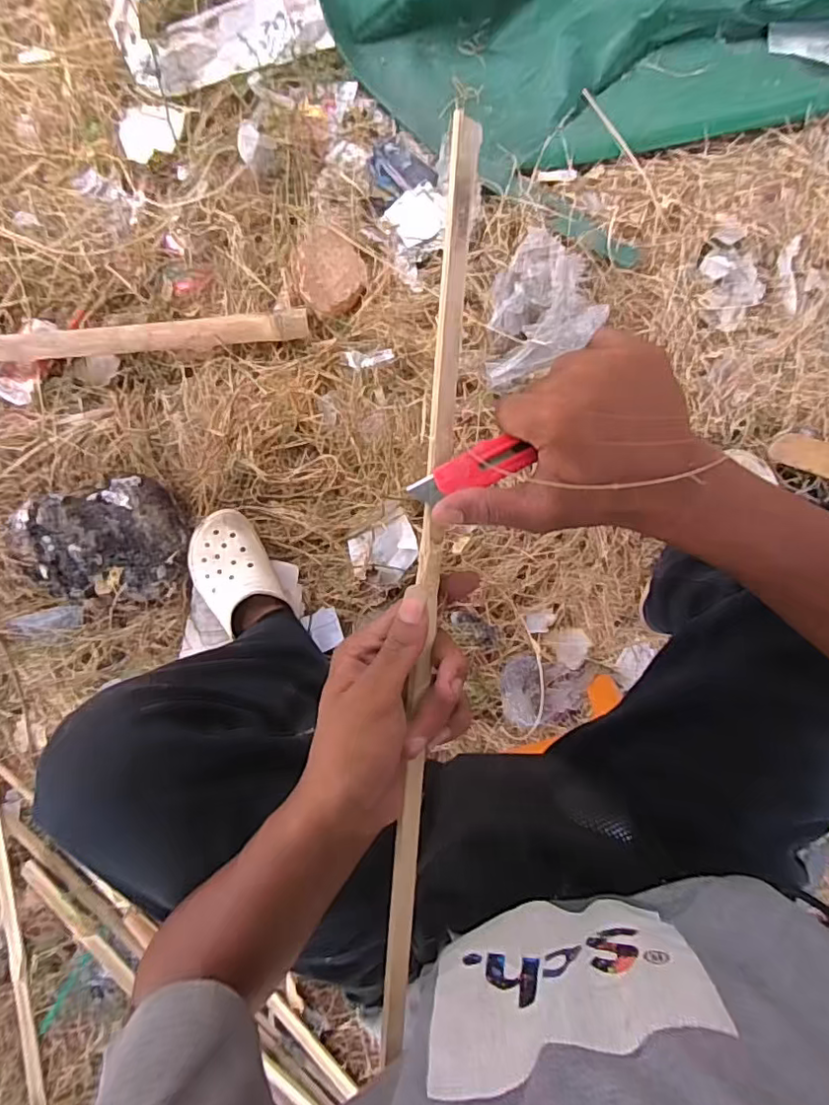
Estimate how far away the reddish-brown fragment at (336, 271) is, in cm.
80.6
